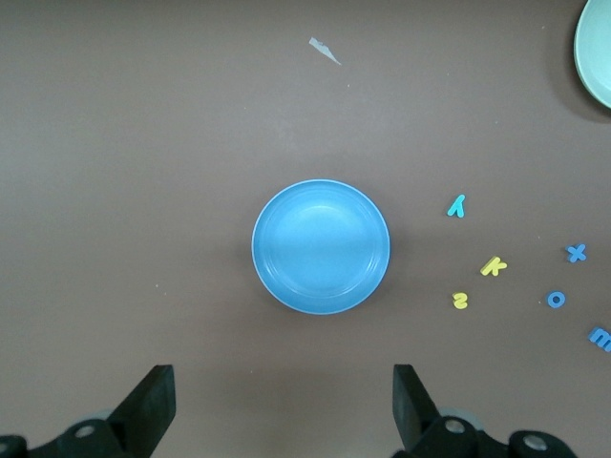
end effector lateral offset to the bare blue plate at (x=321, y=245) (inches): 1.1 right
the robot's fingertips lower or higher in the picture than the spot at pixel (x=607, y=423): higher
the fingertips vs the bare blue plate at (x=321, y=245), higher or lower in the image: lower
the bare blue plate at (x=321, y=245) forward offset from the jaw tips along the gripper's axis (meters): 0.387
